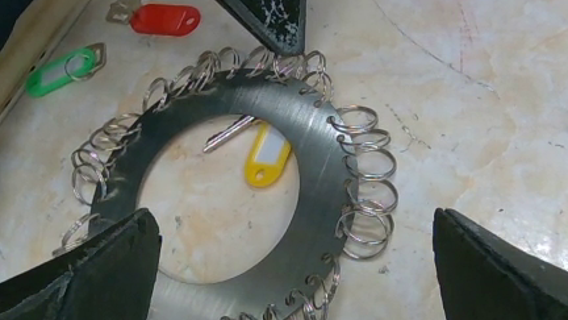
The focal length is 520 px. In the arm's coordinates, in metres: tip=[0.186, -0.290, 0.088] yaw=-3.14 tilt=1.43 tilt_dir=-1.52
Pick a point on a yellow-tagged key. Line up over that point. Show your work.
Yellow-tagged key: at (270, 150)
Where the gripper would land: (355, 295)
Error right in the picture ≈ -0.036 m
Error up in the picture ≈ 0.072 m
Picture right, in the arm's axes = (cos(yaw), sin(yaw)) = (cos(-3.14), sin(-3.14)) = (-1.000, -0.002)
Picture up, in the arm's axes = (-sin(yaw), cos(yaw)) = (0.002, -1.000)
Move = error right · picture right + error up · picture up = -0.036 · (-1.000, -0.002) + 0.072 · (0.002, -1.000) = (0.036, -0.072) m
Goal = tip + move = (0.186, -0.290) + (0.036, -0.072) = (0.222, -0.362) m
Distance to move = √(0.036² + (-0.072)²) = 0.080 m
Lined up to begin with (within 0.02 m)? 0.080 ≥ 0.02, so no
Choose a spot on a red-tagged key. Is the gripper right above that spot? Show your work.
Red-tagged key: at (157, 19)
Where the gripper would land: (355, 295)
Error right in the picture ≈ -0.112 m
Error up in the picture ≈ 0.178 m
Picture right, in the arm's axes = (cos(yaw), sin(yaw)) = (cos(-3.14), sin(-3.14)) = (-1.000, -0.002)
Picture up, in the arm's axes = (-sin(yaw), cos(yaw)) = (0.002, -1.000)
Move = error right · picture right + error up · picture up = -0.112 · (-1.000, -0.002) + 0.178 · (0.002, -1.000) = (0.112, -0.178) m
Goal = tip + move = (0.186, -0.290) + (0.112, -0.178) = (0.298, -0.468) m
Distance to move = √(0.112² + (-0.178)²) = 0.210 m
Lined up (within 0.02 m)? 0.210 ≥ 0.02, so no
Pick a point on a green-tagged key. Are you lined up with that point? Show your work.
Green-tagged key: at (86, 61)
Where the gripper would land: (355, 295)
Error right in the picture ≈ -0.158 m
Error up in the picture ≈ 0.155 m
Picture right, in the arm's axes = (cos(yaw), sin(yaw)) = (cos(-3.14), sin(-3.14)) = (-1.000, -0.002)
Picture up, in the arm's axes = (-sin(yaw), cos(yaw)) = (0.002, -1.000)
Move = error right · picture right + error up · picture up = -0.158 · (-1.000, -0.002) + 0.155 · (0.002, -1.000) = (0.158, -0.155) m
Goal = tip + move = (0.186, -0.290) + (0.158, -0.155) = (0.344, -0.445) m
Distance to move = √(0.158² + (-0.155)²) = 0.221 m
Lined up (within 0.02 m)? 0.221 ≥ 0.02, so no
